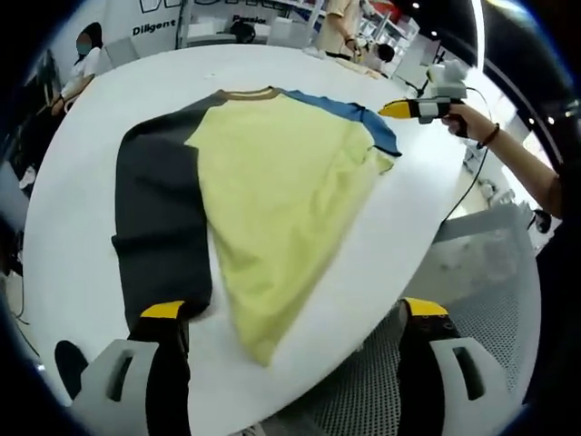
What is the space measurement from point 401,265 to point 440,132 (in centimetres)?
107.6

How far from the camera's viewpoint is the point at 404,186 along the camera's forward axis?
0.982 ft

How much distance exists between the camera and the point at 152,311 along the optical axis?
0.073 meters

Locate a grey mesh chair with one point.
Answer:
(472, 299)

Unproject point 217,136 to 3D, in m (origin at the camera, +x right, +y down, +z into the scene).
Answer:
(-0.104, -0.108, 0.226)

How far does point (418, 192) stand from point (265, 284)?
318mm

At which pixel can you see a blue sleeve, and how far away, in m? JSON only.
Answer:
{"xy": [359, 115], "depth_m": 0.397}

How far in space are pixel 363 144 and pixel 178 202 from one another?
31.4 cm

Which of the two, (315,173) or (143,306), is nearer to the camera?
(143,306)

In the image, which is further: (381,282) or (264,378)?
(381,282)

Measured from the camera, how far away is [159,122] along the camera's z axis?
0.197m

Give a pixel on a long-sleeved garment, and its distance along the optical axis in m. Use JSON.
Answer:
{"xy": [271, 183], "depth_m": 0.211}

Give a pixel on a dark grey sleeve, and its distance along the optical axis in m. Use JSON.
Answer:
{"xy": [158, 208], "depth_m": 0.153}

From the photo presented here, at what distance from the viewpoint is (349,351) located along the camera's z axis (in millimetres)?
140

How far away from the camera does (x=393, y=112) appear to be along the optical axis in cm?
26.4

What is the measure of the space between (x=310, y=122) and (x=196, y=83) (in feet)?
0.944

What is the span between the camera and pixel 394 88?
106.0 cm

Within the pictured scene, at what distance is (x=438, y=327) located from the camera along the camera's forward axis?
6.2 centimetres

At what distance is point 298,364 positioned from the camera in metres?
0.125

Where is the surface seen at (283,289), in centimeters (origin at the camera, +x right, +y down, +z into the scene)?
(-1.0, 6.0, 15.5)

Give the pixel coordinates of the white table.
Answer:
[82,136]

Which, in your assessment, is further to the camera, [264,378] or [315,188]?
[315,188]
